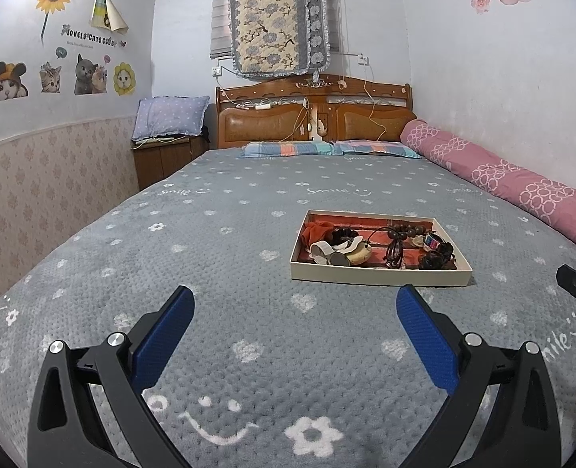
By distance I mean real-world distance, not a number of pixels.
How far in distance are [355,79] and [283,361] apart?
7.372ft

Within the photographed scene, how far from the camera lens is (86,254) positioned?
45.1 centimetres

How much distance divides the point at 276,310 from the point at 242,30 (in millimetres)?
2252

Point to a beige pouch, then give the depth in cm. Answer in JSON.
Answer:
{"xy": [358, 256], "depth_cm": 42.0}

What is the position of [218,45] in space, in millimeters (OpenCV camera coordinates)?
(-647, -1682, 1683)

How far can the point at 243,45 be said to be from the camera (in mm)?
1631

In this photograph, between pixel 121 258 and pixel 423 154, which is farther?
pixel 423 154

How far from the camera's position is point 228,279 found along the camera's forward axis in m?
0.414

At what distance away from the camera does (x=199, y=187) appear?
94.9 centimetres

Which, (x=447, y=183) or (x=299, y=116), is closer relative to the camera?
(x=447, y=183)

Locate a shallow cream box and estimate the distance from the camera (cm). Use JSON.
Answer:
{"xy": [378, 277], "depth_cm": 37.8}

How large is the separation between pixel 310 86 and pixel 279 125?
46.7cm

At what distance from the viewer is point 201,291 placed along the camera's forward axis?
38.0 cm

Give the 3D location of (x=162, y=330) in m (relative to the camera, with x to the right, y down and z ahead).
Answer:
(-0.045, 0.035, 0.075)

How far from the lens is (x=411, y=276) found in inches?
14.37

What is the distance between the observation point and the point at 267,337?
0.993 feet

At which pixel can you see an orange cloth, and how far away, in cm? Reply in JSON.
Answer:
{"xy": [318, 230], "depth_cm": 46.3}

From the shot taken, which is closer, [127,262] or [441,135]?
[127,262]

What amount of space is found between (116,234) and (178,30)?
2.308m

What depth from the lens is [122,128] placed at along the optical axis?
1548 mm

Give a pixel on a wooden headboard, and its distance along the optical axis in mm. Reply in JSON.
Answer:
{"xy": [314, 116], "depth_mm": 1886}

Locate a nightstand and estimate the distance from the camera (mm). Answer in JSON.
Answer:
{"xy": [162, 156], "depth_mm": 1772}

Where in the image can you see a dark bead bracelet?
(408,233)
